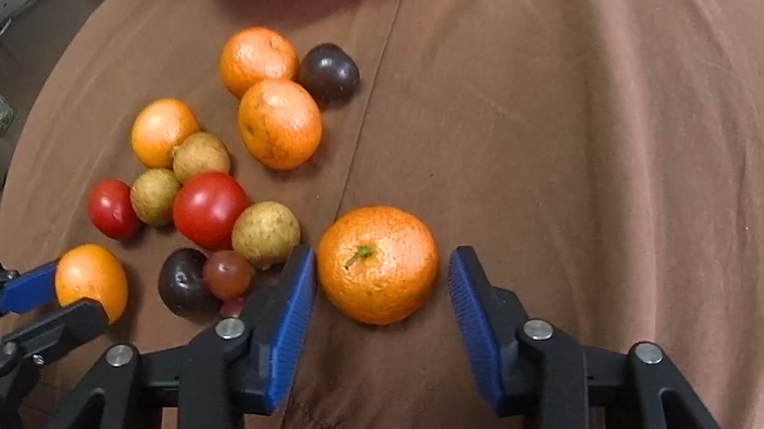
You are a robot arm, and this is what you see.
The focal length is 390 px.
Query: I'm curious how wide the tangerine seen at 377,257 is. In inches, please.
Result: 1.5 in
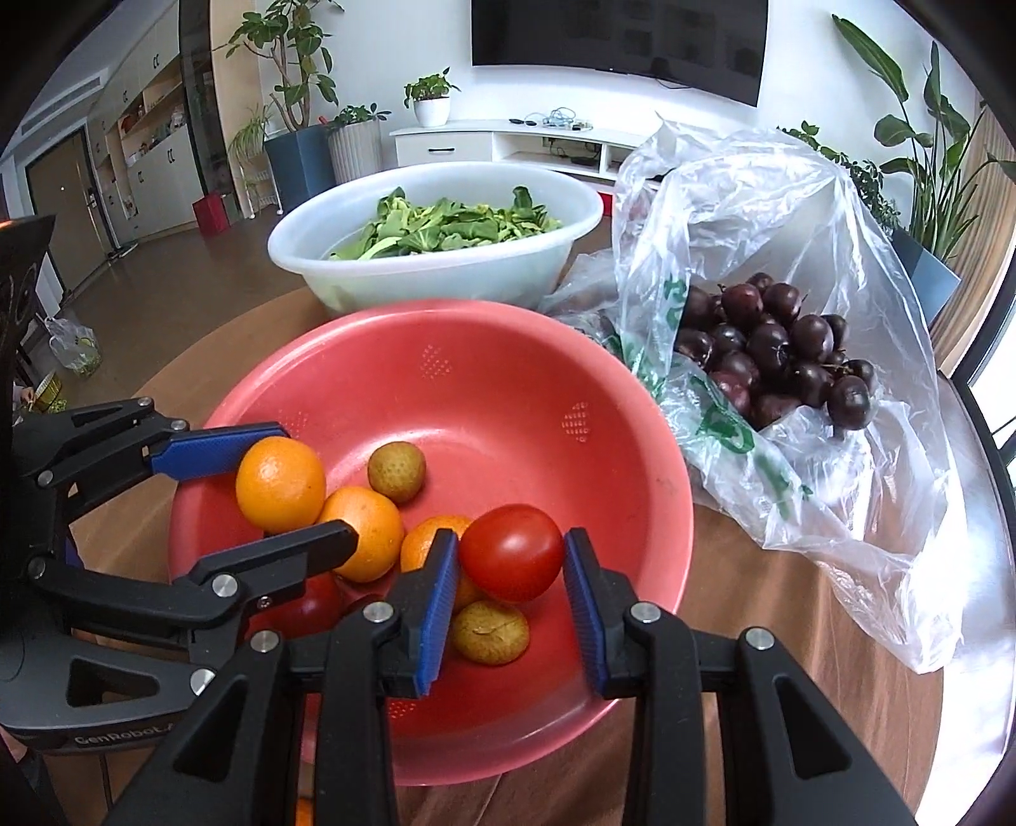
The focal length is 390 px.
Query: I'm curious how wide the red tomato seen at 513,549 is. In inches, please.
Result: 1.2 in
